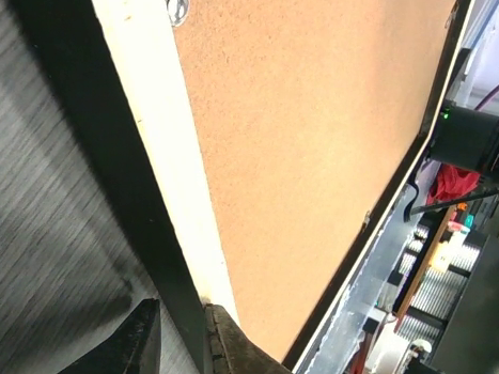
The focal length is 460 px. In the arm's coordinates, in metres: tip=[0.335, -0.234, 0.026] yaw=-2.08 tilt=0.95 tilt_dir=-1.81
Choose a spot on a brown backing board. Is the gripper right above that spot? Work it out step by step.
Brown backing board: pixel (310, 67)
Spot straight below the gripper: (173, 306)
Offset right in the image ≈ 0.100 m
Offset up in the image ≈ 0.051 m
Image right, in the arm's axes = (cos(yaw), sin(yaw)) = (cos(-2.08), sin(-2.08)) = (-0.487, -0.873)
Image up, in the arm's axes = (-sin(yaw), cos(yaw)) = (0.873, -0.487)
Move = offset right × image right + offset up × image up = 0.100 × (-0.487, -0.873) + 0.051 × (0.873, -0.487) = (-0.004, -0.112) m
New position = tip + move = (0.335, -0.234) + (-0.004, -0.112) = (0.331, -0.346) m
Distance to move = √((-0.004)² + (-0.112)²) = 0.112 m
Lined up (within 0.02 m)? 0.112 ≥ 0.02, so no
